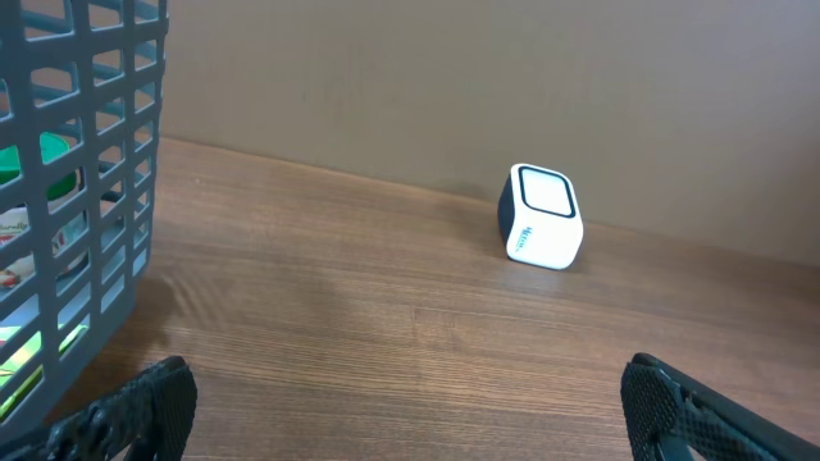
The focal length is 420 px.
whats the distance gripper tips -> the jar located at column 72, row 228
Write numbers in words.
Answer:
Nineteen centimetres
